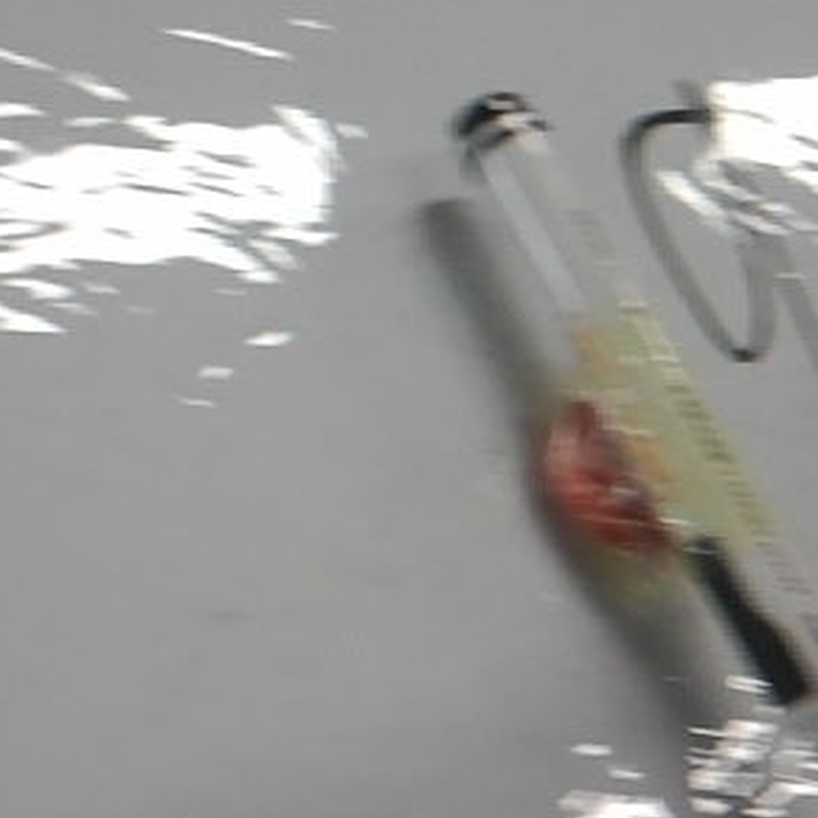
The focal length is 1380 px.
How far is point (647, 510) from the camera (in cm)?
22.7
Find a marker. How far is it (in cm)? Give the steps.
Position in the image: (645, 476)
Endpoints: (604, 544), (740, 465)
Size in pixels = sqrt((740 - 604)^2 + (544 - 465)^2) = 157 px
Physical size ≈ 2.6 cm
Distance from the camera = focal length * physical size / size in pixels = 1380 * 2.6 / 157 = 22.9 cm
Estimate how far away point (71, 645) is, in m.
0.20
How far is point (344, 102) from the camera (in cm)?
24.3
